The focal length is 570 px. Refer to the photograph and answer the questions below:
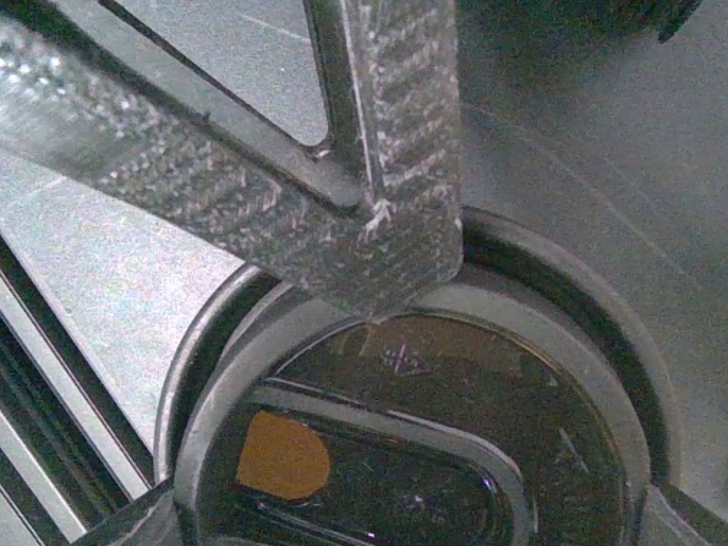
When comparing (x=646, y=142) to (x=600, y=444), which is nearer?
(x=600, y=444)

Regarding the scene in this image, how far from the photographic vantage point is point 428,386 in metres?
0.076

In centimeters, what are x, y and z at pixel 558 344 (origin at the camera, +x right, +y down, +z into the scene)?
(2.6, 1.0, 7.4)

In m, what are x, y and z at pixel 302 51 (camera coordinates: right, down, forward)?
(-0.020, -0.075, 0.195)

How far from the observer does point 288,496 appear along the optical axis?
8.2 cm

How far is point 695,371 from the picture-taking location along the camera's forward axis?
0.197 metres

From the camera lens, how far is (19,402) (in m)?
0.212

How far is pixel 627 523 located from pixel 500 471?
2.1 centimetres

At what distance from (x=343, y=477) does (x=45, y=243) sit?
171 millimetres

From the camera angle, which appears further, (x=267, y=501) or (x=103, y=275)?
(x=103, y=275)

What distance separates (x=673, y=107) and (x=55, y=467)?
258 millimetres

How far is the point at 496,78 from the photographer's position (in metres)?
0.192

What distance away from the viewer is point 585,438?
7.5 centimetres

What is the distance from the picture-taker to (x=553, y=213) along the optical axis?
0.195 meters

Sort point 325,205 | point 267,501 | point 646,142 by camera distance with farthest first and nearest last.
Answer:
point 646,142 → point 267,501 → point 325,205

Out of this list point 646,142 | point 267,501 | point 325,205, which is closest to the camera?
point 325,205

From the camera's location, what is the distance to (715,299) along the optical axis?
0.638 ft

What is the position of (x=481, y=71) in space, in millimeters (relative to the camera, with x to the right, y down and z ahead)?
(40, -68, 192)

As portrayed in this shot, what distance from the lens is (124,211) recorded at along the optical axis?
20.3cm

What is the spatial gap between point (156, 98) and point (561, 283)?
6.3 cm

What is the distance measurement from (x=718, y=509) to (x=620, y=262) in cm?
10.3

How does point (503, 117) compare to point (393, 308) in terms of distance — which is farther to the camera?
point (503, 117)

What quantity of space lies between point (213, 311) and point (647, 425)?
0.072 m
